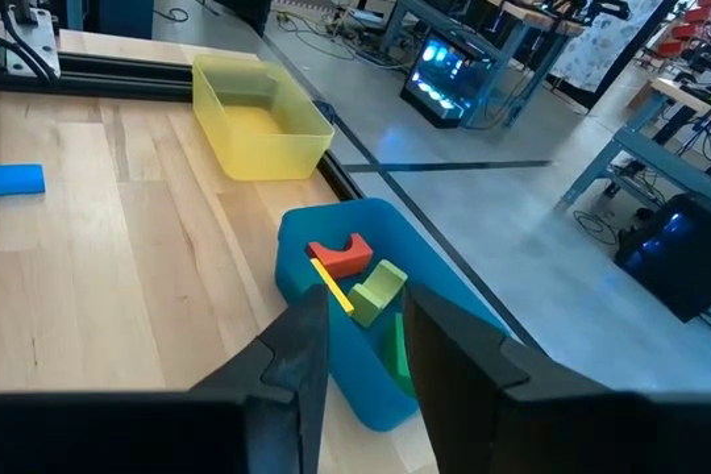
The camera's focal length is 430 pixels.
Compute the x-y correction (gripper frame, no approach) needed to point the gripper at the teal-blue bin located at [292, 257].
Left: 3.3 centimeters; down: 8.7 centimeters.
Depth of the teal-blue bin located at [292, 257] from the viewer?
35.6 centimeters.
